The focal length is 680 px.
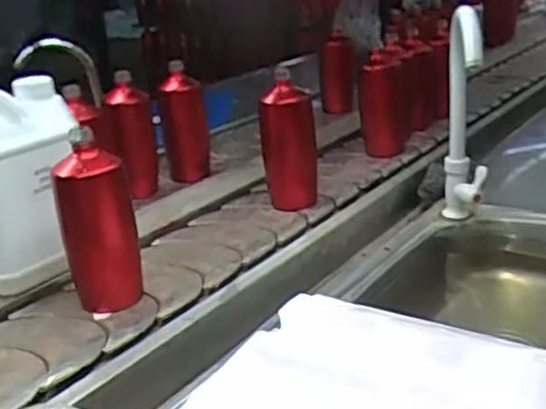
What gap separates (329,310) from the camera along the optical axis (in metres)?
0.748

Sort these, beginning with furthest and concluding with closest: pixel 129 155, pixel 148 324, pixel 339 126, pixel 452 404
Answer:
pixel 339 126 → pixel 129 155 → pixel 148 324 → pixel 452 404

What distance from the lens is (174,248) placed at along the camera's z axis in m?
0.969

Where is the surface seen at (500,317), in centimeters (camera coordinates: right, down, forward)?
(36.1, 17.9, 107.8)

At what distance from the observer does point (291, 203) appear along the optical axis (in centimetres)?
119.0

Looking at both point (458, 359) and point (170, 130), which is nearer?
point (458, 359)

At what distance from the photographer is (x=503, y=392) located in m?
0.572

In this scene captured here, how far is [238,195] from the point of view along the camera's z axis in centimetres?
111.6

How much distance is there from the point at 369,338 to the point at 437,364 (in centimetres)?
9.0

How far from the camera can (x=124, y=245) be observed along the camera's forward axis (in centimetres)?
81.3

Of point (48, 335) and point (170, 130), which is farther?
point (170, 130)

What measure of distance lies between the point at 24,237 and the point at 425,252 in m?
0.537

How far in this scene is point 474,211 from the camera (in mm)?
1005

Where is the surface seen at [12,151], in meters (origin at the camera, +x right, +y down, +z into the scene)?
(-0.307, -0.063, 0.811)

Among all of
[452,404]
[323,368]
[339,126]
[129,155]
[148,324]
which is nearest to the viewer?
[452,404]

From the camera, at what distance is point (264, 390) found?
647 mm

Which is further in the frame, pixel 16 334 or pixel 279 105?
pixel 279 105

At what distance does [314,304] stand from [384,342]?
0.341 ft

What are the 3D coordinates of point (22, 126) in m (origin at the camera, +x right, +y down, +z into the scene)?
(-0.303, -0.094, 0.833)

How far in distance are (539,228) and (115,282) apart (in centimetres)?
58.9

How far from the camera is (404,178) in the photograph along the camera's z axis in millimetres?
1117

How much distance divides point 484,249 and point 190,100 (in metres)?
0.586

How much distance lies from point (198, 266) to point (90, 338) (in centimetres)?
19.7
